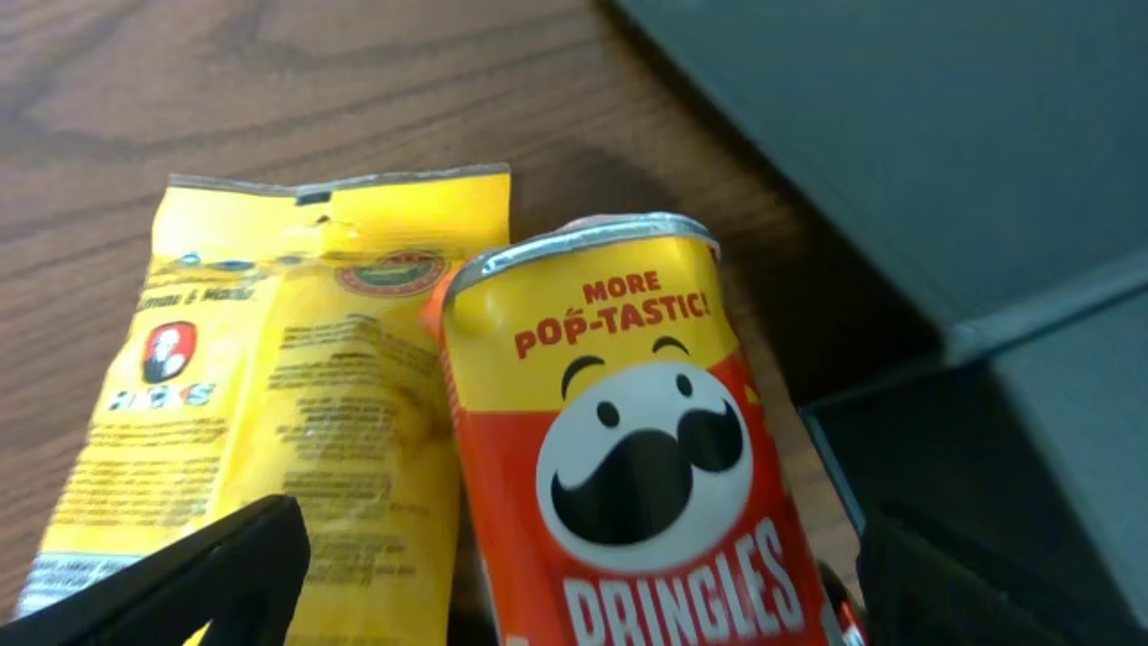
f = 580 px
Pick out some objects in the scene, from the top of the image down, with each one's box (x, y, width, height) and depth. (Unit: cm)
1. yellow snack packet: [16, 165, 493, 481]; 14.6 cm
2. red Pringles can: [441, 214, 398, 432]; 9.8 cm

